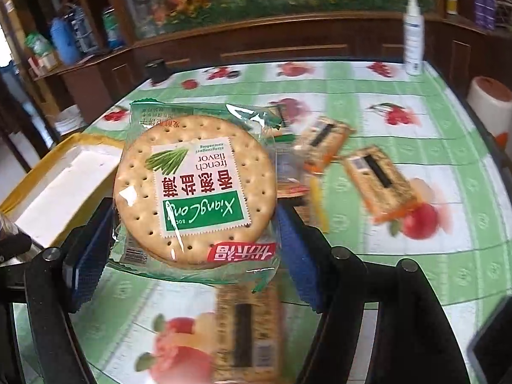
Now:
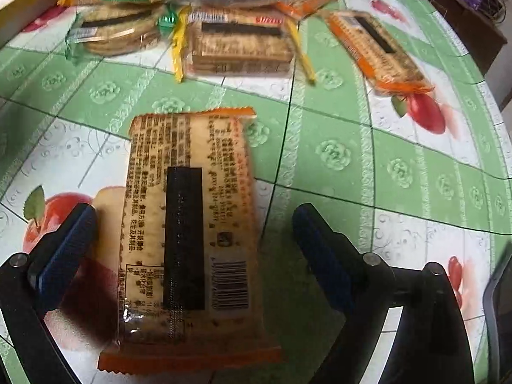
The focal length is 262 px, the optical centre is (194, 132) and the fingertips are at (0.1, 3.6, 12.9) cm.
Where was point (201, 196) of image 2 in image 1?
[251, 318]
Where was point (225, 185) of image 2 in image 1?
[263, 311]
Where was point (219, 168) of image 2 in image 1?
[260, 302]
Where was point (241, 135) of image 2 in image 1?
[274, 283]
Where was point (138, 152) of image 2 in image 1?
[220, 298]
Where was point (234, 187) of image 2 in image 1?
[268, 311]
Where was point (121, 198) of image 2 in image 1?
[211, 319]
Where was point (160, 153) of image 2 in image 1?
[232, 297]
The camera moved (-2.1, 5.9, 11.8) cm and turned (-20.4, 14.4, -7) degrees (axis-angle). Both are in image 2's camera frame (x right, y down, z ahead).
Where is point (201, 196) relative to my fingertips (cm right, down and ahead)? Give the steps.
Match in image 1: (251, 318)
Lens distortion: too large to triangulate
Estimated depth: about 10.7 cm
Right of the camera = (x - centre x) * depth / focal length = (201 - 194) * 10.7 / 262 = 0.3 cm
Down from the camera = (y - centre y) * depth / focal length = (196 - 132) * 10.7 / 262 = 2.6 cm
From the fingertips = (right, down, depth) - fingertips = (0.3, 2.6, 10.7) - (0.1, 3.6, 12.9) = (0.2, -1.0, -2.2) cm
Would closing now pinch that exact spot? maybe
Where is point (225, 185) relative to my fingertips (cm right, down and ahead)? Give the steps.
Match in image 1: (263, 311)
Lens distortion: too large to triangulate
Estimated depth: about 11.0 cm
Right of the camera = (x - centre x) * depth / focal length = (225 - 194) * 11.0 / 262 = 1.3 cm
Down from the camera = (y - centre y) * depth / focal length = (185 - 132) * 11.0 / 262 = 2.2 cm
From the fingertips = (right, down, depth) - fingertips = (1.3, 2.2, 11.0) - (0.1, 3.6, 12.9) = (1.2, -1.4, -1.9) cm
Would closing now pinch that exact spot? no
